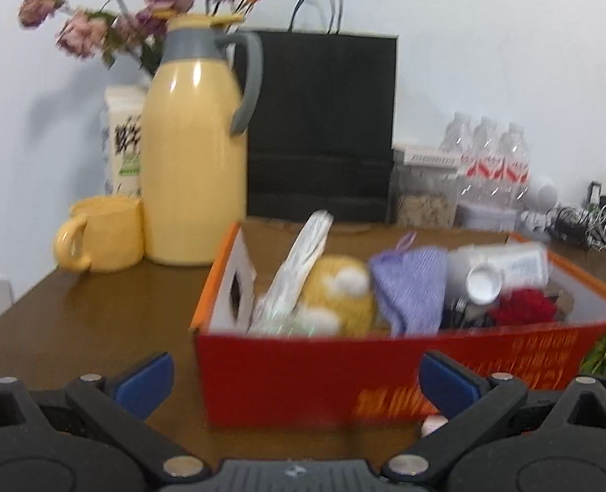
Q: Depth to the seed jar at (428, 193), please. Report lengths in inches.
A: Depth: 23.2in.
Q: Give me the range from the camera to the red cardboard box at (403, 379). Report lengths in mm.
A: About 198mm from the camera.
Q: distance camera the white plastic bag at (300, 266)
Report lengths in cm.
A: About 25.6cm from the camera.
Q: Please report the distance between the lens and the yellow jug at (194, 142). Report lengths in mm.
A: Around 418mm.
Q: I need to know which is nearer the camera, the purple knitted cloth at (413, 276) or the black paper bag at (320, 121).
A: The purple knitted cloth is nearer.
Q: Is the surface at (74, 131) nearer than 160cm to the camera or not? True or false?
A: true
